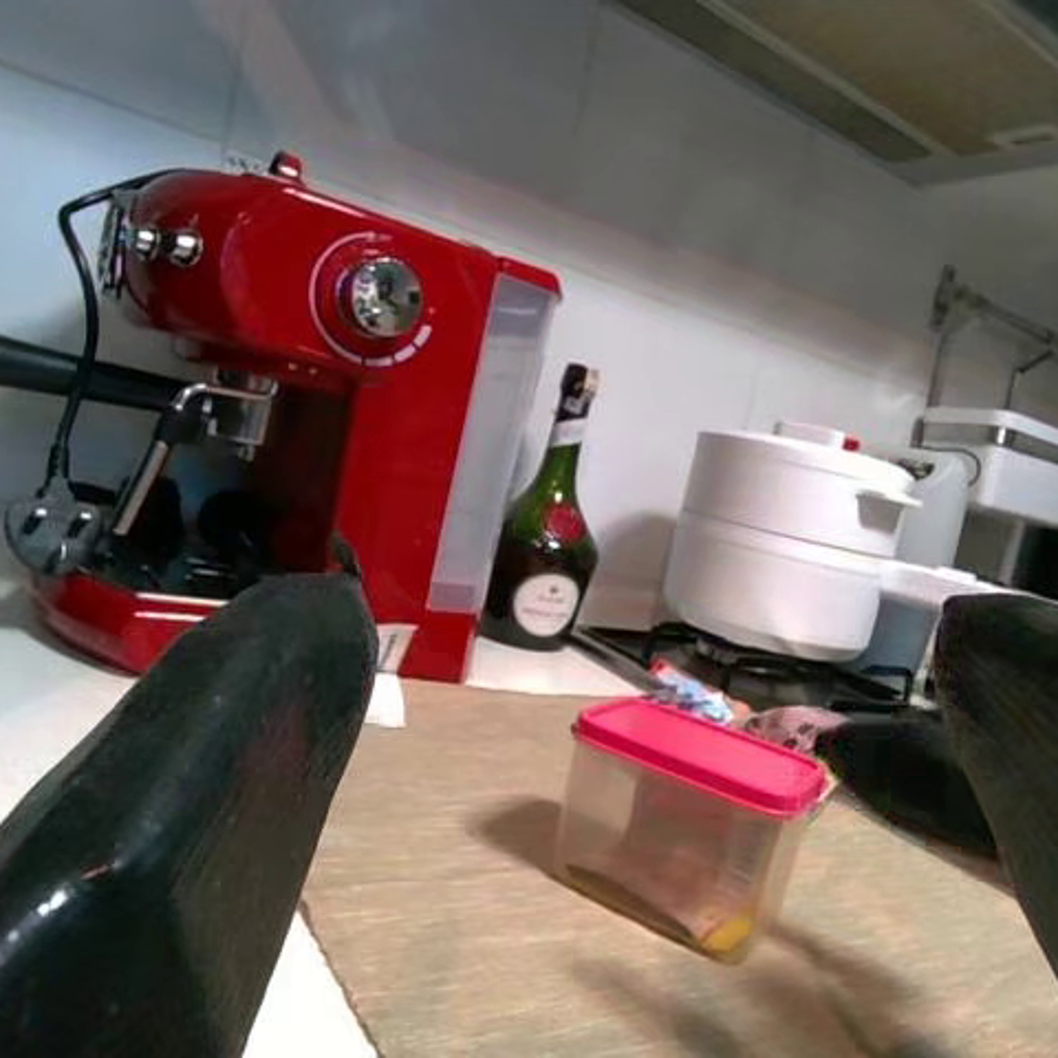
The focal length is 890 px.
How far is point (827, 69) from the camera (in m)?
0.82
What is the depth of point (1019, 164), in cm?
92.8
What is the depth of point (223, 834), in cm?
6.2
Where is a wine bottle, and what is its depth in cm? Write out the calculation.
Position in the image: (545, 556)
Edge pixels: (526, 645), (588, 368)
Apparent span = √((588 − 526)² + (645 − 368)²) = 284 px
True span ≈ 23.5 cm
Distance from the camera = focal length × true span ÷ apparent span = 890 × 23.5 ÷ 284 = 73.6 cm
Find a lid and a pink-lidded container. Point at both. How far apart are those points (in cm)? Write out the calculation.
Lid: at (737, 765), depth ≈ 32.7 cm
Pink-lidded container: at (688, 814), depth ≈ 31.9 cm
Gap in the image plane ≈ 2.4 cm
Depth gap = 32.7 − 31.9 = 0.8 cm
Total distance = √(gap in the image plane² + depth gap²) = √(2.4² + 0.8²) = 2.5 cm
